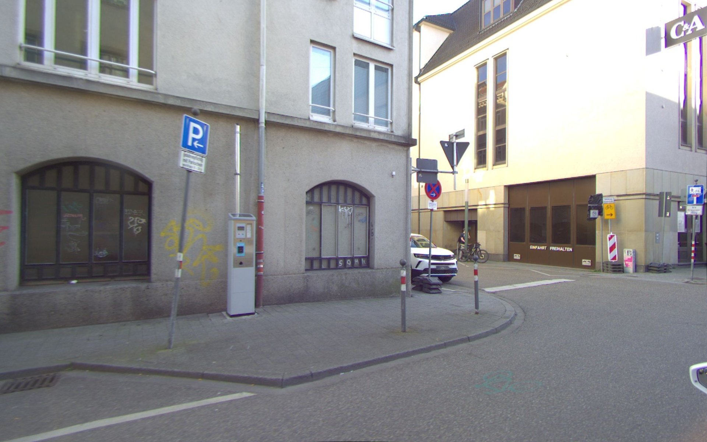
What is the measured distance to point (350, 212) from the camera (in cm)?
818

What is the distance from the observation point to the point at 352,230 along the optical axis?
827 cm

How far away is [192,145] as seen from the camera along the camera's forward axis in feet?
15.8

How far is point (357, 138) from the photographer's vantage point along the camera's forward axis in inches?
319

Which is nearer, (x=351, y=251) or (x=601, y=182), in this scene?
(x=351, y=251)

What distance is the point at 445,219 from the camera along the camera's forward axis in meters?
24.8

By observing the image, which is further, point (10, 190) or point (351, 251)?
point (351, 251)

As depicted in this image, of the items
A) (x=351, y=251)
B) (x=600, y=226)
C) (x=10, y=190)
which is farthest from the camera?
(x=600, y=226)

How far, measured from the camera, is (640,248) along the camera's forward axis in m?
14.5

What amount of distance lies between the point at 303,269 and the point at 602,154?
1476cm

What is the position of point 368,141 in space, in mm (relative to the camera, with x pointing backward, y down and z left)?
(-8224, -1785, -283)

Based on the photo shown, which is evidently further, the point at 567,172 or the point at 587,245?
the point at 567,172

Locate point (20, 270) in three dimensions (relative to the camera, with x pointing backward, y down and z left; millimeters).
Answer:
(-5415, 677, 5020)

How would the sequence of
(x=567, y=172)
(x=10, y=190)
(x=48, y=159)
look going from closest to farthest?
(x=10, y=190) → (x=48, y=159) → (x=567, y=172)

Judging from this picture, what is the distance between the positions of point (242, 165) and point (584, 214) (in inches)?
583

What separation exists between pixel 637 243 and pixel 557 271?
13.2 feet

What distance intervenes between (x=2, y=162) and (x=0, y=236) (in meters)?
0.99

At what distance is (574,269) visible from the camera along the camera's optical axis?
14.3 metres

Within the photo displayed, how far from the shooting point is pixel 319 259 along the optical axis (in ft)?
25.8

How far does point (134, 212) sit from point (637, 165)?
17219mm

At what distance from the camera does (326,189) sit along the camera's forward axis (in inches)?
312

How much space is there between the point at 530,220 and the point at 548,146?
18.3 ft

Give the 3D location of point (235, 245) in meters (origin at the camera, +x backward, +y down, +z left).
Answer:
(-6.12, 0.35, 2.03)
